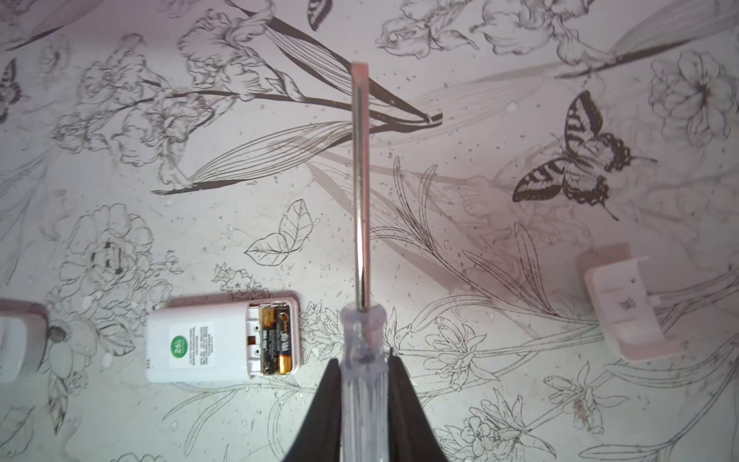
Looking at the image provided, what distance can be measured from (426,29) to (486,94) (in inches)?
2.98

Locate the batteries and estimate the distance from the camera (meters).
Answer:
[276, 340], 0.196 meters

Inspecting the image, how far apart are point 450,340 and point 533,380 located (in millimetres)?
56

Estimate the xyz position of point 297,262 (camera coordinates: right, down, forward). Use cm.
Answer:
(-5.4, 2.9, 21.6)

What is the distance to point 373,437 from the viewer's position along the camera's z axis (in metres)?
0.065

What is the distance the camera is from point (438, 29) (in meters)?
0.219

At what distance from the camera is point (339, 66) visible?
23.2 cm

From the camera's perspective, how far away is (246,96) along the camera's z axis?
0.808 feet

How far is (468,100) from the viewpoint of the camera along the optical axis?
20.6 centimetres

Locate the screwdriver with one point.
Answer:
(361, 200)

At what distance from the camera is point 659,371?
0.532ft

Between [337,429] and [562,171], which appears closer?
[337,429]

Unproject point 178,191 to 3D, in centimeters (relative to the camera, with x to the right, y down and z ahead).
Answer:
(-17.5, -2.9, 24.7)

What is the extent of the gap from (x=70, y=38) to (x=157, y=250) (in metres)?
0.279

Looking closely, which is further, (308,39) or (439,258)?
(308,39)

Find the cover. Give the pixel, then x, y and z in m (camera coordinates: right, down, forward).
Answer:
(624, 308), at (0.168, 0.051, 0.168)

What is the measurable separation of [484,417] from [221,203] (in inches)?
10.24

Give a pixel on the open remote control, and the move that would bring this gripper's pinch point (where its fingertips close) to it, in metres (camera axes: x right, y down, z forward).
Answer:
[195,340], offset (-0.129, 0.034, 0.109)

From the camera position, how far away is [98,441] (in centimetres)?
22.9

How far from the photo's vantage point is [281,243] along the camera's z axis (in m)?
0.220

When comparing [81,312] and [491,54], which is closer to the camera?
[491,54]
